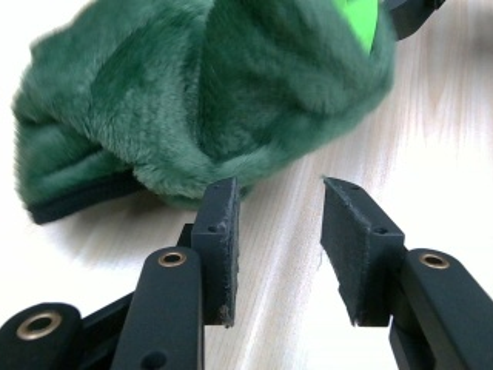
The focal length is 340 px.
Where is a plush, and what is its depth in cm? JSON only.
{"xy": [196, 99], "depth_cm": 14.2}
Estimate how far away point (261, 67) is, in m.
0.125
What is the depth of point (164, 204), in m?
0.172
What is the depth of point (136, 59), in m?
0.135
